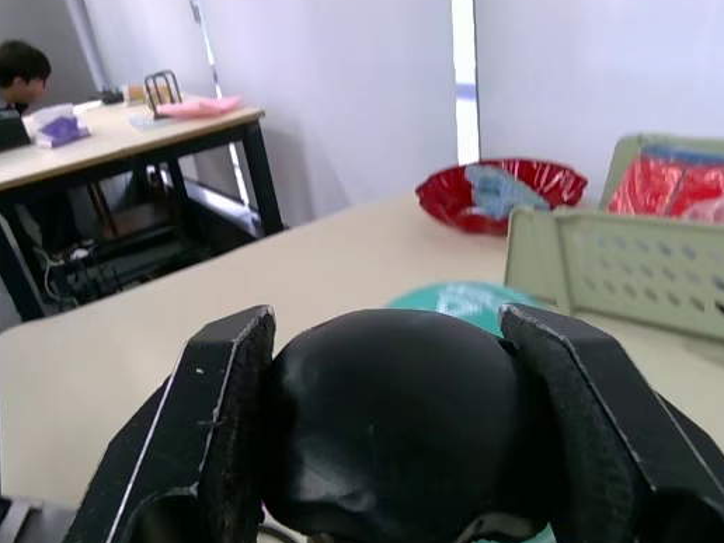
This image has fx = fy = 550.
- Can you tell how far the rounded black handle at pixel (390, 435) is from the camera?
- 6.9 cm or so.
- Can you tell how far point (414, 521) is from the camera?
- 6.3 cm or so.
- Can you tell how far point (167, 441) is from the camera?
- 6.0 cm or so.
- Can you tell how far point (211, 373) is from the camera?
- 6.9 cm or so.
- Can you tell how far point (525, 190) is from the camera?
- 75.4 cm or so.
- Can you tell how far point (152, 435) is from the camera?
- 6.1 cm or so.
